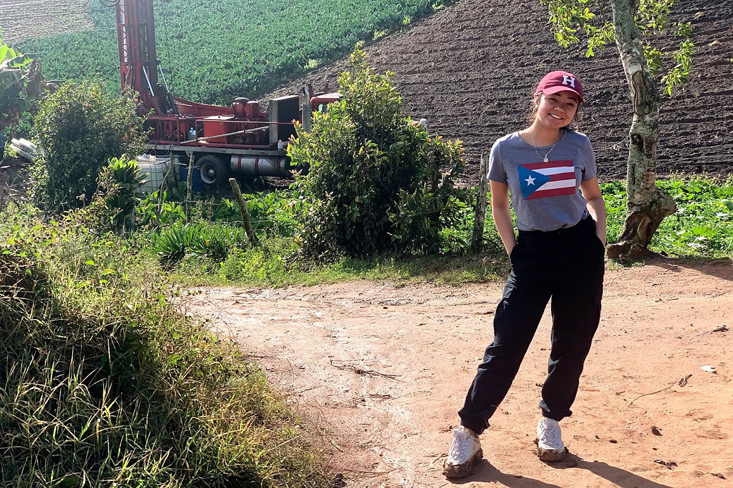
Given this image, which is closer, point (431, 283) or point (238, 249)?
point (431, 283)

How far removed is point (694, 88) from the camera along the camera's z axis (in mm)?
18812

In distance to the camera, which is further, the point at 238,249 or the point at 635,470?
the point at 238,249

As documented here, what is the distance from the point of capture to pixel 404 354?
19.7 ft

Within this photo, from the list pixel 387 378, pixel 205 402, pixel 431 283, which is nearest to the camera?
pixel 205 402

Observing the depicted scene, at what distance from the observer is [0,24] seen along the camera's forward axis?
45812 millimetres

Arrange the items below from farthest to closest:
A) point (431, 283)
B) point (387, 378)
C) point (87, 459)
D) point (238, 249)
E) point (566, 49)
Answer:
1. point (566, 49)
2. point (238, 249)
3. point (431, 283)
4. point (387, 378)
5. point (87, 459)

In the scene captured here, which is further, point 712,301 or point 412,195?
point 412,195

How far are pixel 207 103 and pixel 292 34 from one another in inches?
286

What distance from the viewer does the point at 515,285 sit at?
3.69m

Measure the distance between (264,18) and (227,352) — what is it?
123 feet

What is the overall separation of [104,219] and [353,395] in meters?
8.17

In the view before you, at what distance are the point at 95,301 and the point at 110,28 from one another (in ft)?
143

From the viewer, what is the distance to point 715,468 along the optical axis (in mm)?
3676

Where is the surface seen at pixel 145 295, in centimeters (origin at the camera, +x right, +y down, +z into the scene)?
(-126, 29, 429)

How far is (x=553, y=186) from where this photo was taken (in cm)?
362

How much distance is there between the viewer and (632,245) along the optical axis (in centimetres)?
877

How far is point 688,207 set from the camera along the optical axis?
37.7 ft

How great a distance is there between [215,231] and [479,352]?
21.7ft

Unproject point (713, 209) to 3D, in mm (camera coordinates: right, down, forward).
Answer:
(5186, -518, 11203)

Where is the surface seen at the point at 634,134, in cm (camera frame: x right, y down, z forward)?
(315, -129, 880)

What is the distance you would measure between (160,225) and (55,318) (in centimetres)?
892

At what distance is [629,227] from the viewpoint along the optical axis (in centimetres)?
884
